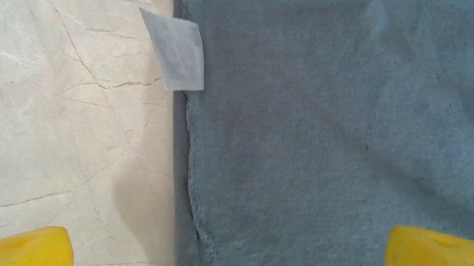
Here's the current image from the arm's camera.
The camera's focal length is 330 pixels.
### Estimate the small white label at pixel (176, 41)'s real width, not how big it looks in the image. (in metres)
0.02 m

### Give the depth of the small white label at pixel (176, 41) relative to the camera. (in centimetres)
15 cm

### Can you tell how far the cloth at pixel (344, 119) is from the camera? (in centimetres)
16 cm

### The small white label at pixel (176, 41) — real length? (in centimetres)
4 cm

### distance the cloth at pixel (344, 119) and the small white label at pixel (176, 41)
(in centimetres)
9 cm

